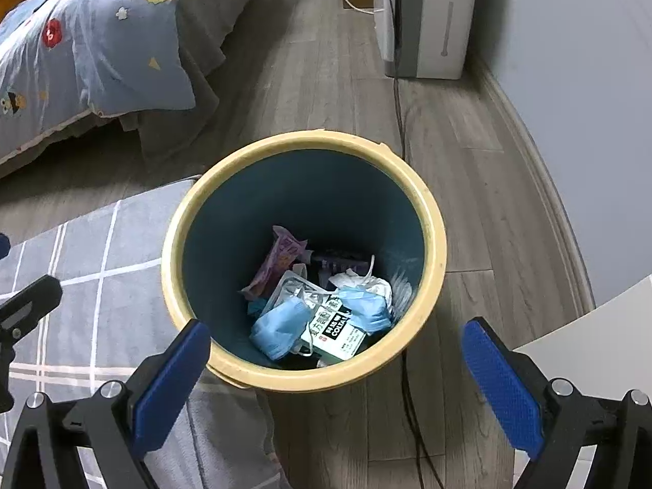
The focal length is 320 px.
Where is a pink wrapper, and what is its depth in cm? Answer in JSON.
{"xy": [284, 251], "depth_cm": 44.0}
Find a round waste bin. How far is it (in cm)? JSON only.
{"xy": [335, 189], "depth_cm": 38.0}
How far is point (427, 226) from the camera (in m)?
0.272
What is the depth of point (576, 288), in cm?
43.4
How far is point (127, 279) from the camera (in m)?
0.299
